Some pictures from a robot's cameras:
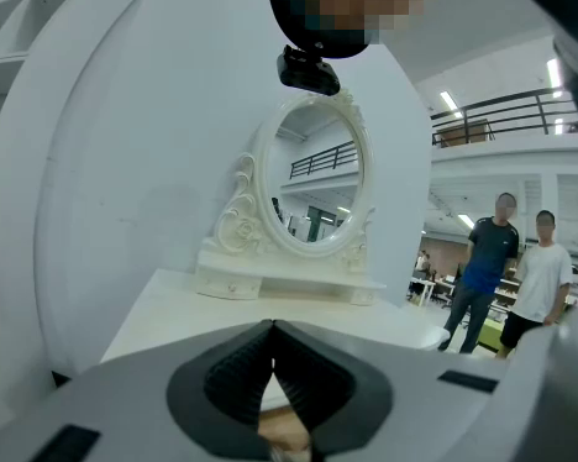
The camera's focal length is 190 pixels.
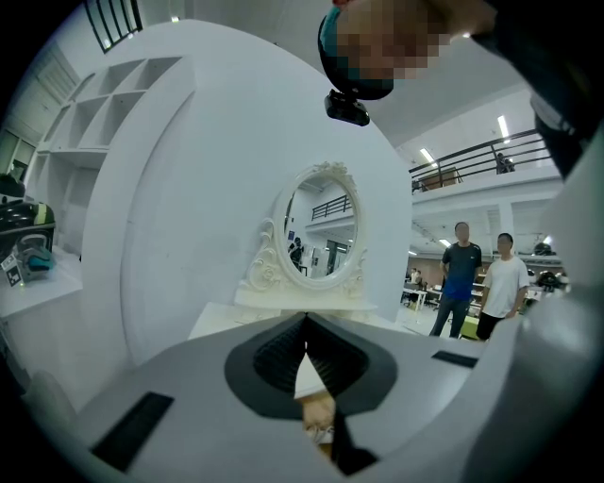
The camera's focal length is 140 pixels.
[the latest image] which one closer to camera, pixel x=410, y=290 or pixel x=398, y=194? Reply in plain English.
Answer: Of pixel x=398, y=194 and pixel x=410, y=290, the one nearer the lens is pixel x=398, y=194.
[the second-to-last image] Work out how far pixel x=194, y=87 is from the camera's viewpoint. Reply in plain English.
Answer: The range from the camera to pixel x=194, y=87 is 0.479 meters.
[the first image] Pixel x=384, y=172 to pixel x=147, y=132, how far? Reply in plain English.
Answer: Pixel x=384, y=172 and pixel x=147, y=132 sit about 1.011 meters from each other.
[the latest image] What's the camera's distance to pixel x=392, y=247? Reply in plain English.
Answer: The distance from the camera to pixel x=392, y=247 comes out to 0.970 meters.
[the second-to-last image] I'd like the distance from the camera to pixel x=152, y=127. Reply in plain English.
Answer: Judging by eye, pixel x=152, y=127 is 0.447 meters from the camera.
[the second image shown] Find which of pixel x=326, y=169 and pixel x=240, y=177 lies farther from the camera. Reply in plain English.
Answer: Given pixel x=326, y=169 and pixel x=240, y=177, the farther one from the lens is pixel x=326, y=169.
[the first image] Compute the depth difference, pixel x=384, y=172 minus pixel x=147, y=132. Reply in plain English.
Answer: Pixel x=384, y=172 sits deeper in the scene than pixel x=147, y=132, by 0.420 meters.
